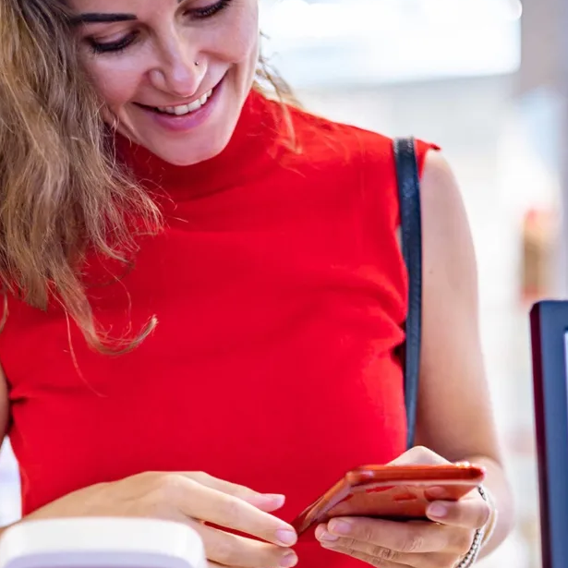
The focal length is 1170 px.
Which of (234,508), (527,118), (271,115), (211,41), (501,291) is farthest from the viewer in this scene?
(501,291)

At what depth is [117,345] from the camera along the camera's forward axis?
3.73ft

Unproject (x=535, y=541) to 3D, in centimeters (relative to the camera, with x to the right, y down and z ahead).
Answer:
(80, 83, 380)

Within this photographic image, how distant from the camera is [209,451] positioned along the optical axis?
112 centimetres

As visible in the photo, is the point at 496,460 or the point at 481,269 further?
the point at 481,269

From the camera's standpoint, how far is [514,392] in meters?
4.26

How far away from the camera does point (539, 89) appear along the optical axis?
3648mm

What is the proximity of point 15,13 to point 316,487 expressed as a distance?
53 centimetres

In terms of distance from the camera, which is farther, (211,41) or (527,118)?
(527,118)

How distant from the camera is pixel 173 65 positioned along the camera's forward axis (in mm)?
1046

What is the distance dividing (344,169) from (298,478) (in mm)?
335

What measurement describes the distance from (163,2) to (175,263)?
11.0 inches

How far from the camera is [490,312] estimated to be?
484 cm

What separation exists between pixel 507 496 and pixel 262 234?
0.36 m

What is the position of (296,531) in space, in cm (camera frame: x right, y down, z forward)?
(1, 18, 85)

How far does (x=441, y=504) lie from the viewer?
789 mm

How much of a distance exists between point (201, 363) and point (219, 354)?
2 centimetres

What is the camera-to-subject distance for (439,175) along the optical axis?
1.25 m

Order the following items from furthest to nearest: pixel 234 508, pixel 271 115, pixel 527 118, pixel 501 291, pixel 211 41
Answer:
pixel 501 291 → pixel 527 118 → pixel 271 115 → pixel 211 41 → pixel 234 508

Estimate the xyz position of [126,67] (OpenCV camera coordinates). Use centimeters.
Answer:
(-15, -20, 107)

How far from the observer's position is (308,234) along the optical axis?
3.98 feet

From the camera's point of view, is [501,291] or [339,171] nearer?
[339,171]

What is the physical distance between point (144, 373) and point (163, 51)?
0.31 metres
